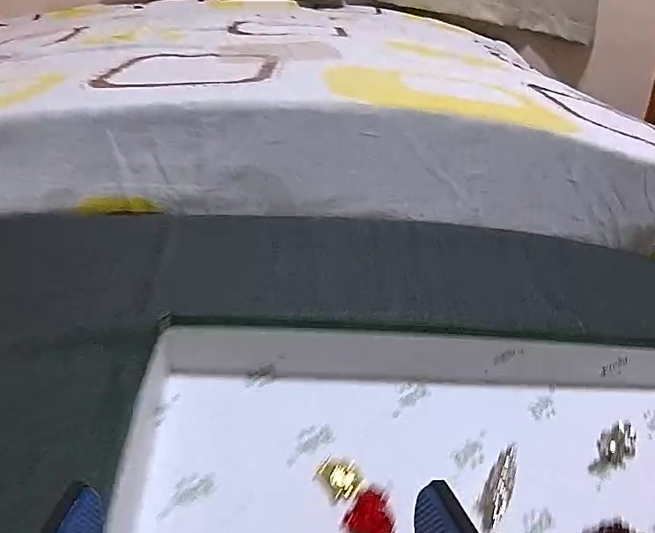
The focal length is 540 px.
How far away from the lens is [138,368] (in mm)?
224

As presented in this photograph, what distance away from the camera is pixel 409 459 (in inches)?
9.13

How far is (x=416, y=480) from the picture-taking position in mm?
222

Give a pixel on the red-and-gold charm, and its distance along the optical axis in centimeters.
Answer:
(362, 504), 20.4 centimeters

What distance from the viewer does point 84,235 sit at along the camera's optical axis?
41.4 centimetres

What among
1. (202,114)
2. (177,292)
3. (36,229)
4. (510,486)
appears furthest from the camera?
(202,114)

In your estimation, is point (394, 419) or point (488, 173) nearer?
point (394, 419)

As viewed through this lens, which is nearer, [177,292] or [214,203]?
[177,292]

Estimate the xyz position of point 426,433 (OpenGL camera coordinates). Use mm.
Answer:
(48, -77, -245)

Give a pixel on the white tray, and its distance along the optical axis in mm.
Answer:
(437, 363), 271 mm

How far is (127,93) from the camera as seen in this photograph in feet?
1.68

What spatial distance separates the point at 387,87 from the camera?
21.91 inches

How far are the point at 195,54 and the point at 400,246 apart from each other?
1.581ft

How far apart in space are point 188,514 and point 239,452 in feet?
0.13

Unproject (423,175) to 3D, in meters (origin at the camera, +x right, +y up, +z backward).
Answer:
(0.088, 0.083, -0.486)

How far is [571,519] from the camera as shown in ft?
0.68

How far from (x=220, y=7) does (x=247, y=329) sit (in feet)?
4.54

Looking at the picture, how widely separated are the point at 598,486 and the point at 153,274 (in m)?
0.31

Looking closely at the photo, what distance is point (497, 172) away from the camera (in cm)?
48.7
